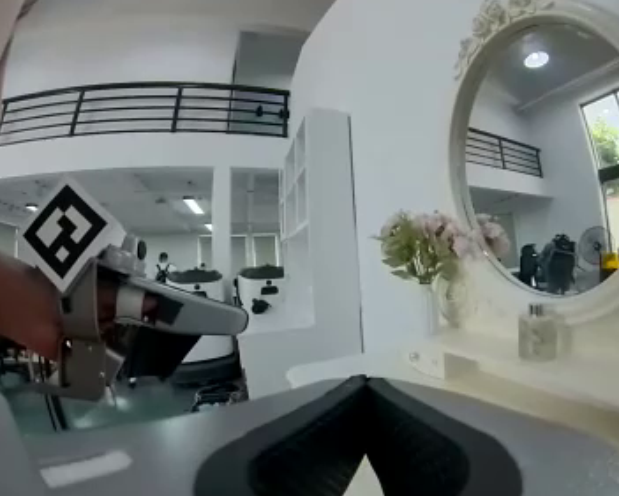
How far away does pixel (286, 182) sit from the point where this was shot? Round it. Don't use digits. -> six feet
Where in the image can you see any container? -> (538, 332)
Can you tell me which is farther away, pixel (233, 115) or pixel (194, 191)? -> pixel (194, 191)
